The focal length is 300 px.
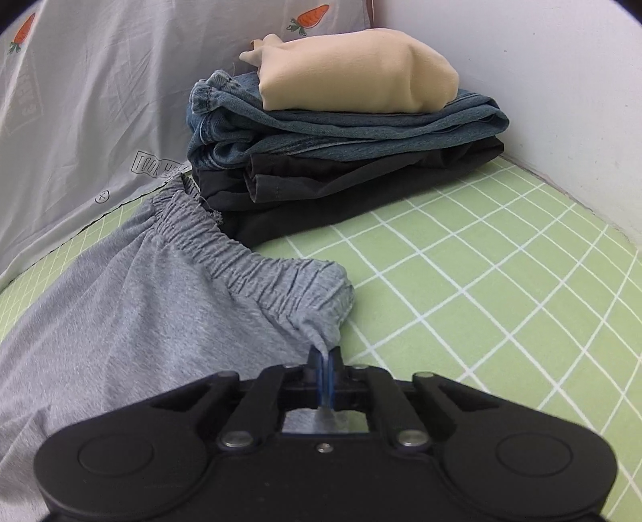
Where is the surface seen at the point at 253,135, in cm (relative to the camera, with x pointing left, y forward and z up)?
(6.0, 21.6, 11.6)

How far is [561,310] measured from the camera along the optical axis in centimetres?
16.2

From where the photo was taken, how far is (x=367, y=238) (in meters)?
0.238

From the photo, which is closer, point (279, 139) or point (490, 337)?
point (490, 337)

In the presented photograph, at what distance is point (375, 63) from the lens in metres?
0.187

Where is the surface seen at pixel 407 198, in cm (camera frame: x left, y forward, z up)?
(-7.5, 26.9, 7.6)

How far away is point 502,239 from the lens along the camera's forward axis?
0.710ft

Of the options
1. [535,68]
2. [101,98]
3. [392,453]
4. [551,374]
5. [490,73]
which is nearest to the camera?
[392,453]

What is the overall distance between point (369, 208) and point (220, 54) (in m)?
0.319

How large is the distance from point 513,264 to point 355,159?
15.2 centimetres

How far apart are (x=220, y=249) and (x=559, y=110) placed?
0.360 metres

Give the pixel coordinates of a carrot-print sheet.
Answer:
[80, 100]

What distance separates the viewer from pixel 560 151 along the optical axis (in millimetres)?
232

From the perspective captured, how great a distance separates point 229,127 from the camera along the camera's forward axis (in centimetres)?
20.3

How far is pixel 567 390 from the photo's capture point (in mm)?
126

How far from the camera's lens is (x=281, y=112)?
201 mm

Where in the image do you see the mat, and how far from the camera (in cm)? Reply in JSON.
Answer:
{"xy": [501, 289], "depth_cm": 18.4}

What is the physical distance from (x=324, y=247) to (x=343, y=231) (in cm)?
2.4

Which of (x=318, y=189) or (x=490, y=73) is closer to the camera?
(x=318, y=189)
